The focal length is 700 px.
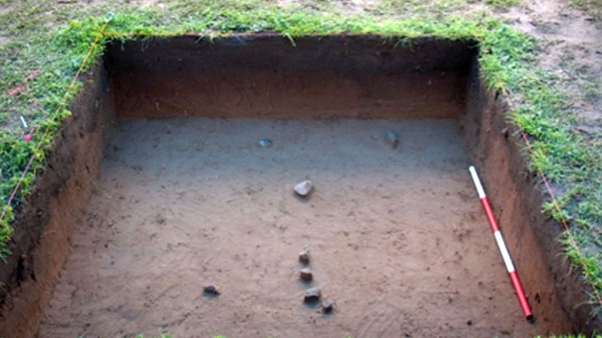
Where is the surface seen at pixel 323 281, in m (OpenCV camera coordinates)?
(0.12, 0.61, 3.77)

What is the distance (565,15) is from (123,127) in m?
3.21

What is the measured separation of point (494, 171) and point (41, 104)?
8.84ft

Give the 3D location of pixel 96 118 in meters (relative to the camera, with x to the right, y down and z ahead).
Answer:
(-1.29, -0.32, 4.40)

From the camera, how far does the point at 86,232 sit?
403 centimetres

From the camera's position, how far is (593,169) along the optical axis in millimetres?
3684

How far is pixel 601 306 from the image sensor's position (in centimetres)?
299

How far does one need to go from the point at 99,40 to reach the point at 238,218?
1534mm

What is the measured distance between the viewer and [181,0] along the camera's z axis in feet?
16.5

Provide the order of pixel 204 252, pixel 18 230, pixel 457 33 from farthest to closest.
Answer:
pixel 457 33
pixel 204 252
pixel 18 230

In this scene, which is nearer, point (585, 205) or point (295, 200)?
point (585, 205)

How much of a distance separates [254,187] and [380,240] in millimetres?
876

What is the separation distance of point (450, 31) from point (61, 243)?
110 inches

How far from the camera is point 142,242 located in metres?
3.98

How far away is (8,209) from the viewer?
333cm

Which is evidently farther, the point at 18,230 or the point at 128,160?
the point at 128,160

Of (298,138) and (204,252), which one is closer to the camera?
(204,252)

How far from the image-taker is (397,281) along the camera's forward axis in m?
3.77

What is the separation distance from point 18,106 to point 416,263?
2.44 m

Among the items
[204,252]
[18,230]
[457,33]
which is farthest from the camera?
[457,33]

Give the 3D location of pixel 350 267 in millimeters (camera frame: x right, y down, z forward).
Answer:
(272, 545, 3850)

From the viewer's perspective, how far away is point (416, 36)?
4.60 meters

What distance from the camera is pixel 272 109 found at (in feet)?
15.9
